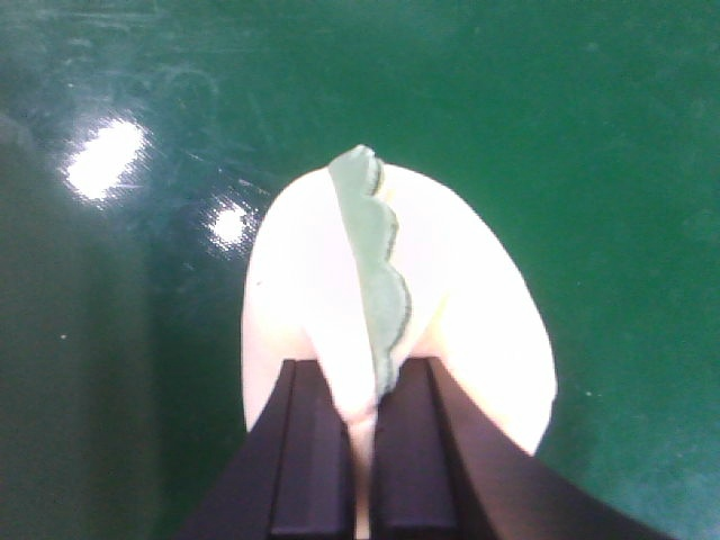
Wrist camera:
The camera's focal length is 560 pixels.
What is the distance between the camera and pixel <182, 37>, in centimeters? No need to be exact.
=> It's about 20cm away.
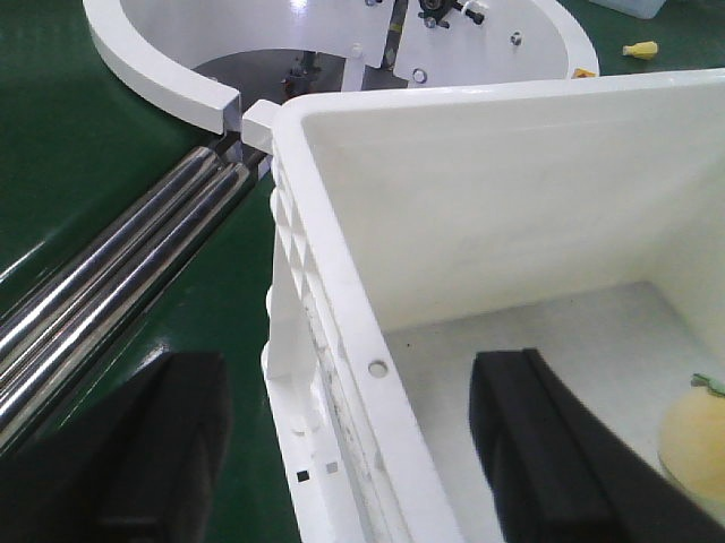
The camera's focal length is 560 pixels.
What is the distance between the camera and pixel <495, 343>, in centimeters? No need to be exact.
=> It's about 46cm away.
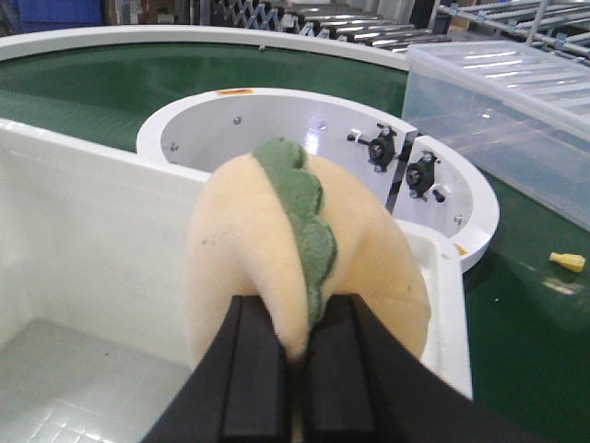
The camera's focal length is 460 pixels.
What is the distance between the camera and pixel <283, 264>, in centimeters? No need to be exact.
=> It's about 10cm away.
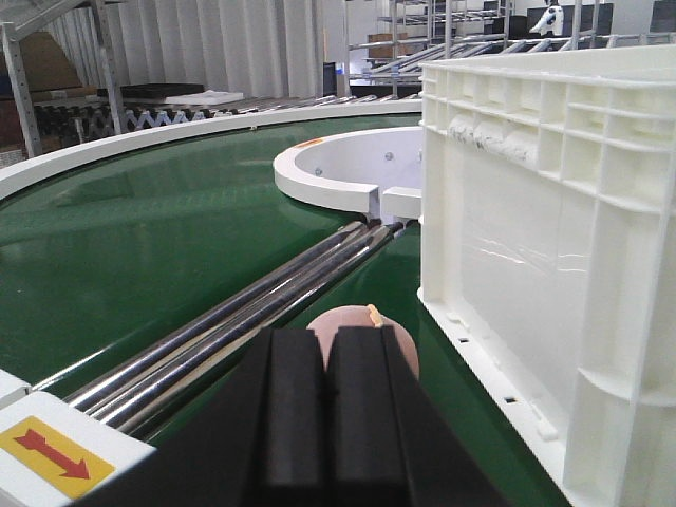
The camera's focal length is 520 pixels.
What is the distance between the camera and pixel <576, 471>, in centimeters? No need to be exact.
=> It's about 29cm away.
